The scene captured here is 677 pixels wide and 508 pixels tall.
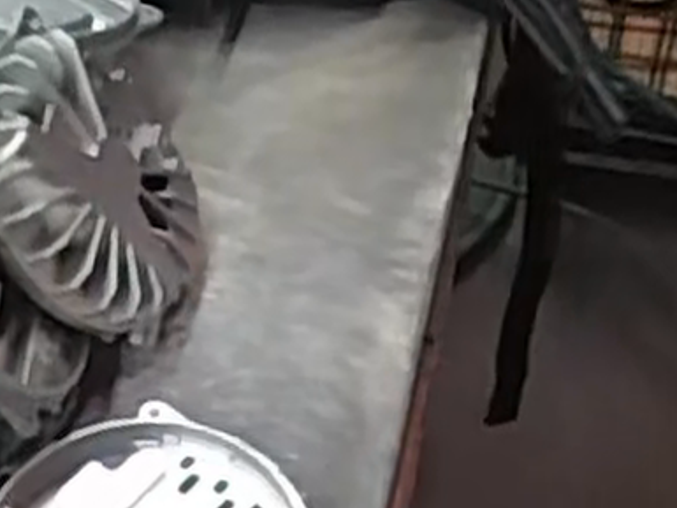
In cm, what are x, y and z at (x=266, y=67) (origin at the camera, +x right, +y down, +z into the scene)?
(-3.2, -8.2, 62.0)

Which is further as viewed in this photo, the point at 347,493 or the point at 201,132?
the point at 201,132

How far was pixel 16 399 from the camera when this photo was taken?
43.8 centimetres

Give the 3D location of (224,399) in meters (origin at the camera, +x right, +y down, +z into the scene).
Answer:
(-0.042, 0.053, 0.505)

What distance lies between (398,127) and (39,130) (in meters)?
0.190

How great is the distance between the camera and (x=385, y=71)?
2.057ft

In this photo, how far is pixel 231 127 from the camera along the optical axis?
601 millimetres

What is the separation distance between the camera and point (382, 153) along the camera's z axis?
1.936 feet

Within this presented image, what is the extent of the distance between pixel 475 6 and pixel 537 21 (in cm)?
3.3

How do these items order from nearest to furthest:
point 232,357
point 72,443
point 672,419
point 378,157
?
point 72,443, point 232,357, point 378,157, point 672,419

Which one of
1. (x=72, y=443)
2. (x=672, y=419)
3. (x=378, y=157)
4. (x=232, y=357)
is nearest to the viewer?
(x=72, y=443)

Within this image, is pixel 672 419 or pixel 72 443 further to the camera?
pixel 672 419

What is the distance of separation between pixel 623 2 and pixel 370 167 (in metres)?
1.020

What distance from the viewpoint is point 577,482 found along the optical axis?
1817 millimetres

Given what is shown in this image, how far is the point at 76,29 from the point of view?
1.828 ft

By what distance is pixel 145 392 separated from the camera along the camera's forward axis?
512mm

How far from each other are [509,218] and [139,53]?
1051mm

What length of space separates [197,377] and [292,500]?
0.072 m

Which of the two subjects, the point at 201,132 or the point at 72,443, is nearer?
the point at 72,443

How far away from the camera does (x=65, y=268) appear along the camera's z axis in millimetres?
485

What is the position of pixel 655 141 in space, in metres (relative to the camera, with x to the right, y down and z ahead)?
(0.352, -0.125, 1.570)

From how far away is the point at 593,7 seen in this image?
1522 millimetres

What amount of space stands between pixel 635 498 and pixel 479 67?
1318 mm
